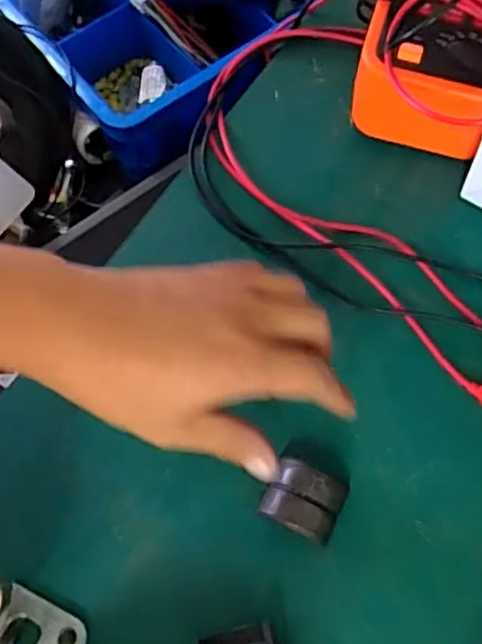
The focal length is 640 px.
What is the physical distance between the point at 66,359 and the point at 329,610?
0.19 m

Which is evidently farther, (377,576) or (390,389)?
(390,389)

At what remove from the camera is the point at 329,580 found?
0.34m

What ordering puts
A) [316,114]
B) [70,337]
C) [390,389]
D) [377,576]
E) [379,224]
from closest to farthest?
[70,337], [377,576], [390,389], [379,224], [316,114]

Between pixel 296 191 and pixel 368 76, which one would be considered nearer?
pixel 368 76

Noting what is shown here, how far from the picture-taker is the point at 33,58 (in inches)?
24.23

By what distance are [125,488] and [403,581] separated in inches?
6.30

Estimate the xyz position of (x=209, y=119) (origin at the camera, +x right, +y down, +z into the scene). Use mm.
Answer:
(-22, -144, 463)

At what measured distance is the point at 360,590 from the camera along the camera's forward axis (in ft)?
1.09

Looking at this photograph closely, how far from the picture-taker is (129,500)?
0.36 m

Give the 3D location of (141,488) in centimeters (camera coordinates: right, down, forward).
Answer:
(-5.5, 9.4, 36.7)

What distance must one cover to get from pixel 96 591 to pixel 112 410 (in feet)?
0.41

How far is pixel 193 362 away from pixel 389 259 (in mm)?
173

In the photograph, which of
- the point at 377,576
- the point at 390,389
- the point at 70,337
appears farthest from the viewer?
the point at 390,389

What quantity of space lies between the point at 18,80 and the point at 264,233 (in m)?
0.35

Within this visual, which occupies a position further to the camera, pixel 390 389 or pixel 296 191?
pixel 296 191

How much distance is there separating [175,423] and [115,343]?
4.4cm

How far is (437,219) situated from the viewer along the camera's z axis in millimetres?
412

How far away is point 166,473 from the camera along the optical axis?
0.37 m

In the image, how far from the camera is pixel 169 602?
1.126 feet

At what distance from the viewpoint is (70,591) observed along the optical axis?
0.35m

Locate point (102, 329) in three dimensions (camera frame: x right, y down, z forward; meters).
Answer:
(-0.057, 0.003, 0.273)

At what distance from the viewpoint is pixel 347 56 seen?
0.47 m
